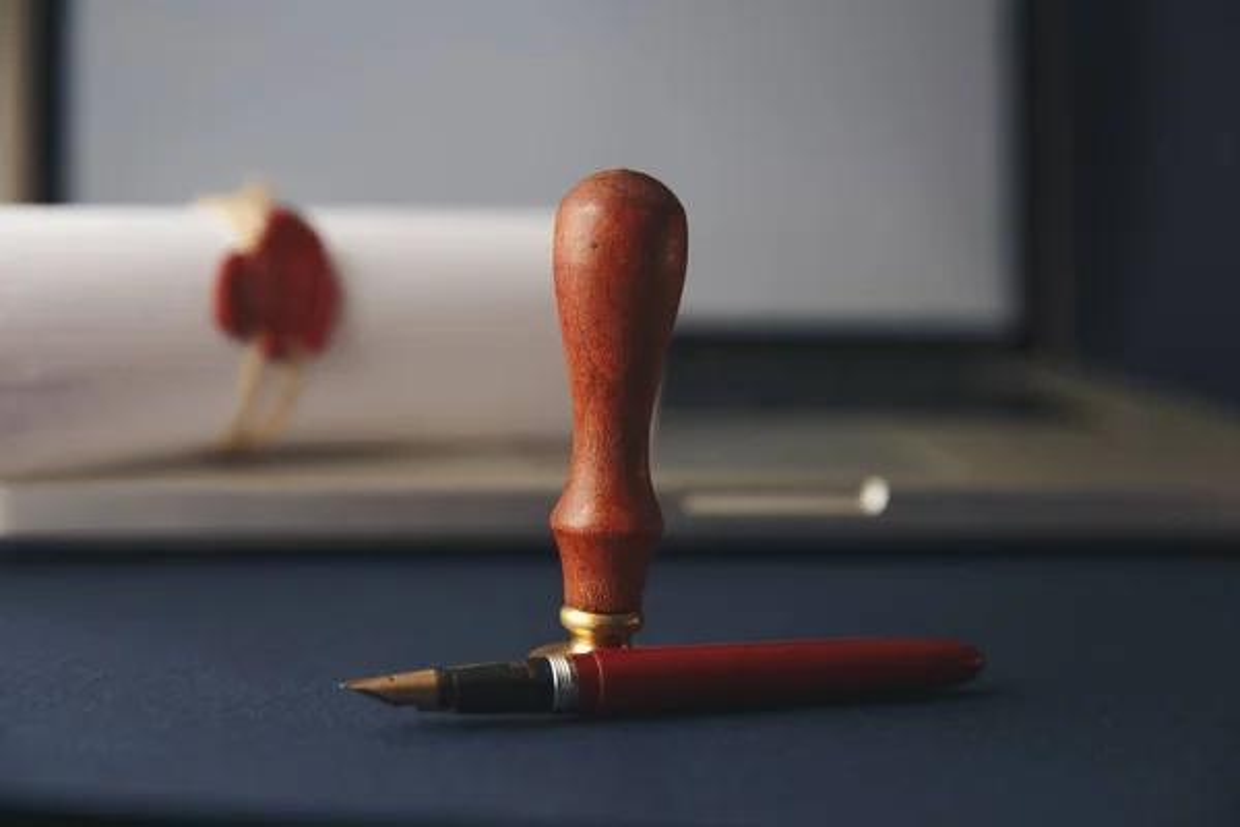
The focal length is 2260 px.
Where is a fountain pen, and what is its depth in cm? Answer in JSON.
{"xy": [689, 677], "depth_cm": 41.8}
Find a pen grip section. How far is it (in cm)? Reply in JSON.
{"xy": [499, 687], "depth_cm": 40.7}
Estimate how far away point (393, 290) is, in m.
0.68
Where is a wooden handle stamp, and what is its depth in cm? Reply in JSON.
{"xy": [612, 393], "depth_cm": 45.7}
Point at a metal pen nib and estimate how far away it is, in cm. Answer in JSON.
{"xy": [401, 689], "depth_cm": 40.1}
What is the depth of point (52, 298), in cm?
62.5
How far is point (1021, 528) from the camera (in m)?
0.60
